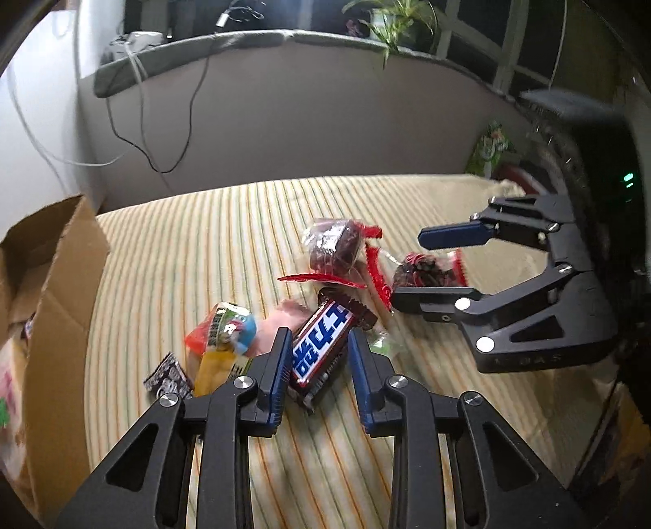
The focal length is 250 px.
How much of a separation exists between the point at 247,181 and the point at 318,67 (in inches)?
12.96

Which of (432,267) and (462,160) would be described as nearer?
(432,267)

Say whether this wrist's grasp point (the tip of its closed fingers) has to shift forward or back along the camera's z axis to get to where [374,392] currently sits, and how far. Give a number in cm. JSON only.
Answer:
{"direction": "back", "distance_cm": 5.8}

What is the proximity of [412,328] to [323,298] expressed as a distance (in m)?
0.07

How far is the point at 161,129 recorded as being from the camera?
1.297 ft

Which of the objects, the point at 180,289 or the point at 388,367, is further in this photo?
the point at 180,289

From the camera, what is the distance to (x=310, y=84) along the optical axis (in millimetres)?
442

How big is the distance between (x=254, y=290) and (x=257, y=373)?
0.309 ft

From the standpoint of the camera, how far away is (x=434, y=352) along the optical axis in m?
0.15

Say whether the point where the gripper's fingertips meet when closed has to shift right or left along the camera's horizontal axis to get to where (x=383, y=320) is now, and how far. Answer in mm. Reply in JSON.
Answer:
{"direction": "right", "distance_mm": 43}

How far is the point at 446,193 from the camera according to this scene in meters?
0.29

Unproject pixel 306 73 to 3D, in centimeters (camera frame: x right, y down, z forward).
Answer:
(-3.1, -42.5, 41.8)

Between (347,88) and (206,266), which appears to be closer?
(206,266)

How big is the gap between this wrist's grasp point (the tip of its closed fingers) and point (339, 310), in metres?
0.03

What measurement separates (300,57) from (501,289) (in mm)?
548

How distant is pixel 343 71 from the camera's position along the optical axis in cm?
43.4

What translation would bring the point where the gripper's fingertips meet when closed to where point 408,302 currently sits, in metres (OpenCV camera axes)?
(0.052, -0.016, 0.011)

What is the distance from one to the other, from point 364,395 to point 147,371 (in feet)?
0.44

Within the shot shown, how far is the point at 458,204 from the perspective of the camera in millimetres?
275

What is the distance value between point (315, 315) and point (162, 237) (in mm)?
158

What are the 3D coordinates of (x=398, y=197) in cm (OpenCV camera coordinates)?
(8.7, -8.3, 26.6)

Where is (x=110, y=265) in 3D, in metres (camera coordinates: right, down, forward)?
(-0.189, -0.005, 0.166)

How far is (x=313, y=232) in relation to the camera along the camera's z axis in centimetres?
17.5

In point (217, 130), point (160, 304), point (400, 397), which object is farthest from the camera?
point (217, 130)

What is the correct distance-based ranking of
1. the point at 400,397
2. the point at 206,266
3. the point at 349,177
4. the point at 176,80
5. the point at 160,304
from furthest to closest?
the point at 176,80, the point at 349,177, the point at 206,266, the point at 160,304, the point at 400,397

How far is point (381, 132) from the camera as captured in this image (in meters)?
0.59

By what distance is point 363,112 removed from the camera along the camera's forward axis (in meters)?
0.53
